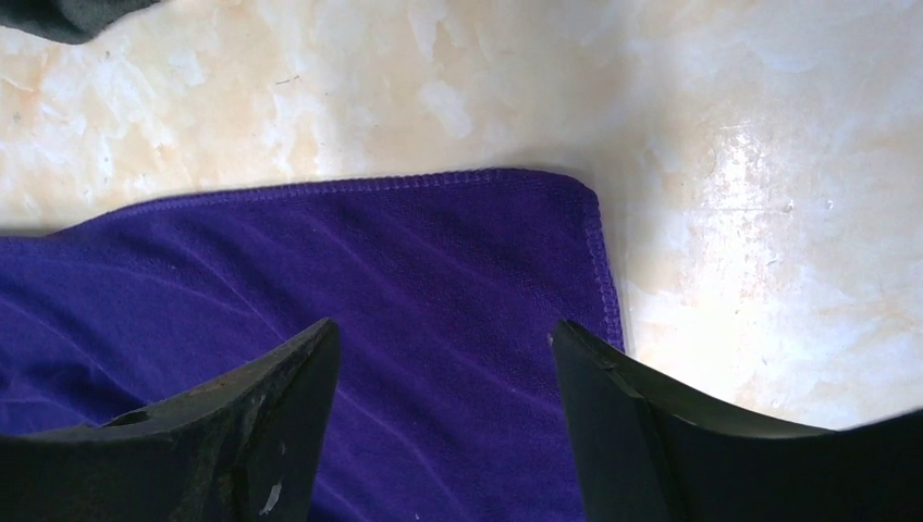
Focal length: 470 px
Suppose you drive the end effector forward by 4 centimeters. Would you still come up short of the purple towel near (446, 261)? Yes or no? yes
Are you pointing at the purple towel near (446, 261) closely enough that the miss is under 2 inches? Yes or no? yes
